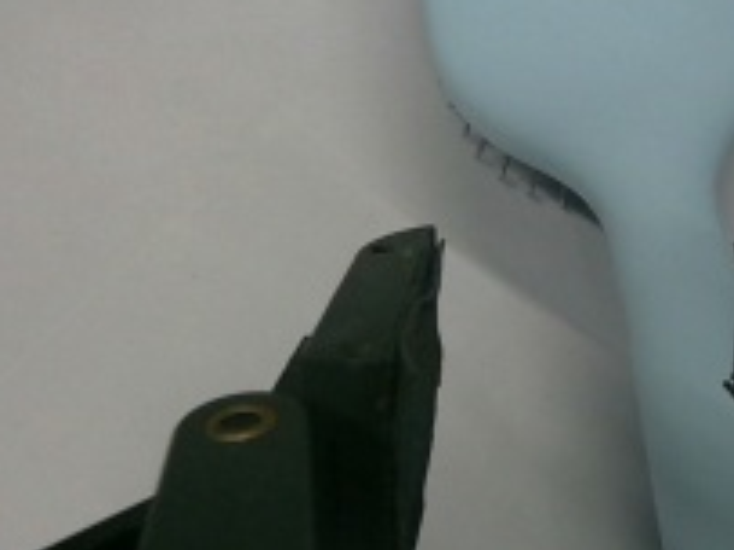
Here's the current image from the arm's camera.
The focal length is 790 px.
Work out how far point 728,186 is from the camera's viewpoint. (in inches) 6.3 inches
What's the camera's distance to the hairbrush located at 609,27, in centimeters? 13.7 centimeters
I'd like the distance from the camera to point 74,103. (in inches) 8.0 inches
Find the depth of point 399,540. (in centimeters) 7.5 centimeters
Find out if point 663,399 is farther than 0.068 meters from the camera Yep
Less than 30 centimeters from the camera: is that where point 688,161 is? Yep
